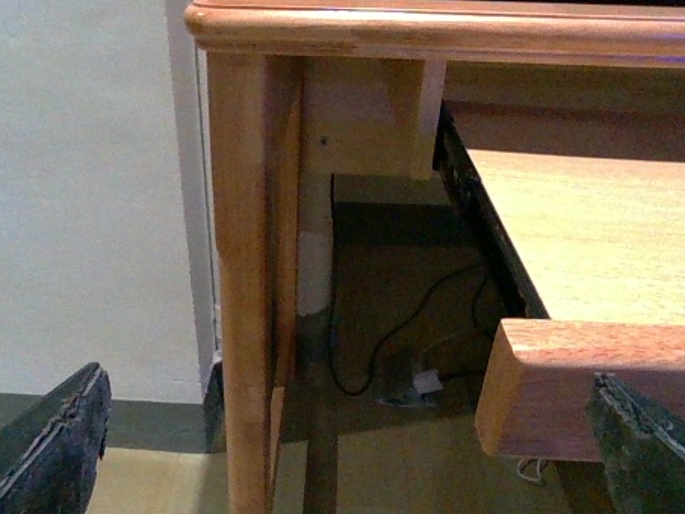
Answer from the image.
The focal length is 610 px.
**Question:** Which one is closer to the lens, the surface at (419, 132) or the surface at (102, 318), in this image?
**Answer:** The surface at (419, 132).

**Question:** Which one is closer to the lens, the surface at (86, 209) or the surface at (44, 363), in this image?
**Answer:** The surface at (86, 209).

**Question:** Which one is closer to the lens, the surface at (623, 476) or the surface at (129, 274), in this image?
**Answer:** The surface at (623, 476).

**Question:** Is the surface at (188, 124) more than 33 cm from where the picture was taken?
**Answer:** Yes.

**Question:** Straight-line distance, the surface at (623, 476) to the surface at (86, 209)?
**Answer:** 73.6 cm.

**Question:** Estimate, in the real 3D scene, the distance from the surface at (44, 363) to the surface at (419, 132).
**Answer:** 71.5 cm.

